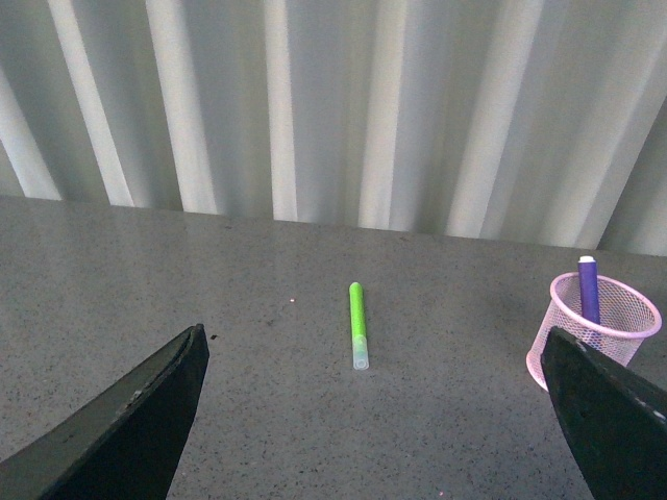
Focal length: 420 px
(1) Do I correct left or right to get aligned with the purple pen?
Solution: right
(2) From fingertips to the lime-green marker, what's the distance? I need it in cm. Digits only.
Solution: 34.1
(3) depth of the purple pen
I need it in cm. Digits only.
Solution: 39.9
